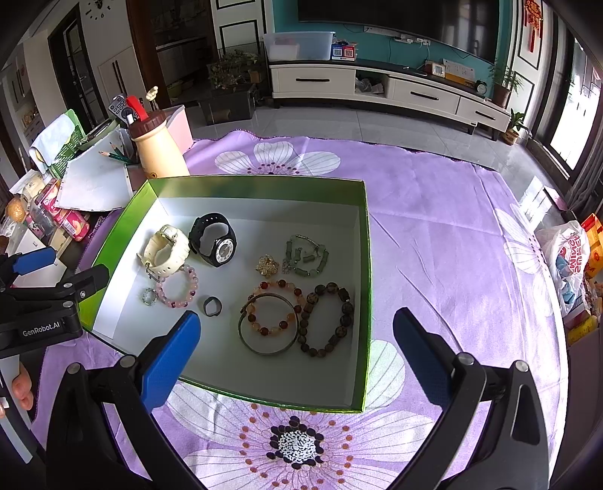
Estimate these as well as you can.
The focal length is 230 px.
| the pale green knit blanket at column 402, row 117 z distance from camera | Not in frame |
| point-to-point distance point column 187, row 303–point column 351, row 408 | 19.3 centimeters |
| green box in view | Yep |
